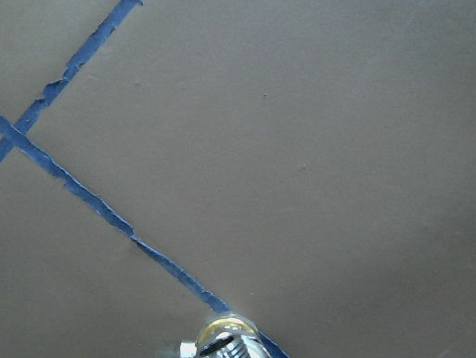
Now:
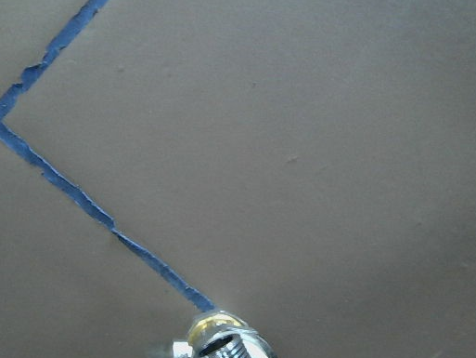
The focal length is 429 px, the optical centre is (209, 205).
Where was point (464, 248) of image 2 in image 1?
[469, 251]
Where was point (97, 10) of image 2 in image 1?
[114, 27]
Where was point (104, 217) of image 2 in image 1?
[123, 224]
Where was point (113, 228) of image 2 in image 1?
[132, 235]
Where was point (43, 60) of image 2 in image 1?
[63, 77]
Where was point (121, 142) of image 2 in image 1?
[138, 153]
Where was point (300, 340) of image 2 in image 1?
[312, 341]
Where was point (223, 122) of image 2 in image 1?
[235, 132]
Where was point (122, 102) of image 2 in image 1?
[139, 115]
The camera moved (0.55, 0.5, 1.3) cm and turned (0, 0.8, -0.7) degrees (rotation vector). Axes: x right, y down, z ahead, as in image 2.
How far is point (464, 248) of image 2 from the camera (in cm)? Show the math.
In image 1: (469, 251)
Lens distortion: small
Corrected for the turn = (469, 251) rotated by (0, -0.8, 0.7) degrees = (460, 254)
Disparity in y = 254 − 248 = 6 px, too small to triangulate
Estimated depth ≈ 28.1 cm
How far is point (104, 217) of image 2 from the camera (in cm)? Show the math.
In image 1: (123, 224)
Lens distortion: small
Corrected for the turn = (123, 224) rotated by (0, -0.8, 0.7) degrees = (117, 223)
Disparity in x = 117 − 104 = 13 px
Pixels from centre = 117 − 209 = -92 px
Depth = (focal length × move right − pixels from centre × move ahead) / disparity = (429 × 0.55 − (-92) × 1.3) / 13 = (235.95 − (-119.6)) / 13 = 355.55 / 13 = 27.4 cm
